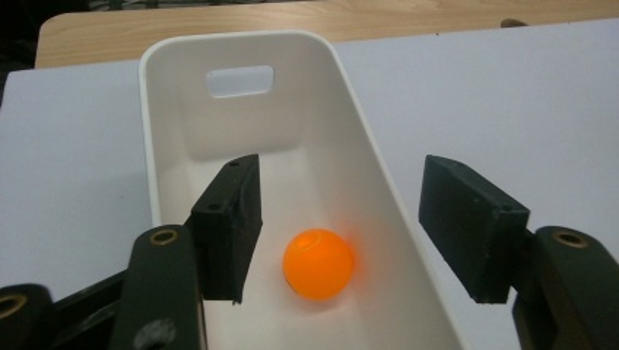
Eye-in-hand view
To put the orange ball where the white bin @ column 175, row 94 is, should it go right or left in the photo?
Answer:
left
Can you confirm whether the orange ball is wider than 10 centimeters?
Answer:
Nope.
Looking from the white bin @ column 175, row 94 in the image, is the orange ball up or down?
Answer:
down
